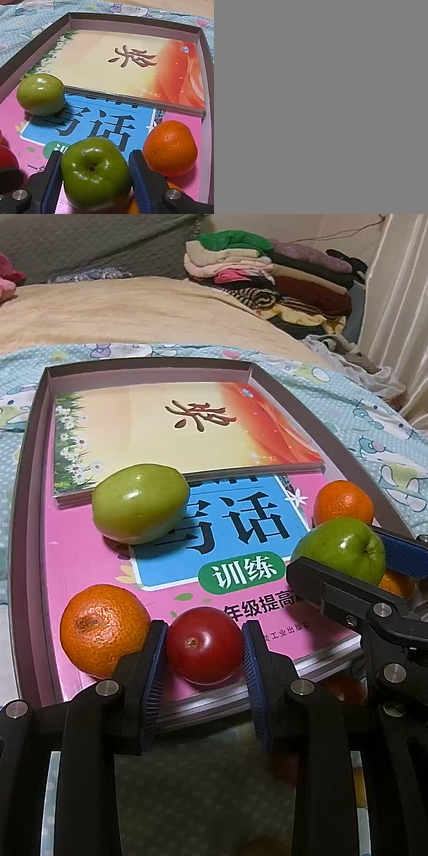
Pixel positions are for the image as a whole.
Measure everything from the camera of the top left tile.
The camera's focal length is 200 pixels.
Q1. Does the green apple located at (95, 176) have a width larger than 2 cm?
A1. Yes.

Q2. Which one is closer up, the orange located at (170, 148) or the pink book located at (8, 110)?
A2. orange

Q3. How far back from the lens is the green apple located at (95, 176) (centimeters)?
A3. 9.4

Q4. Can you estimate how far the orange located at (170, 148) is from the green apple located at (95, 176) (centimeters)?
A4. 5.6

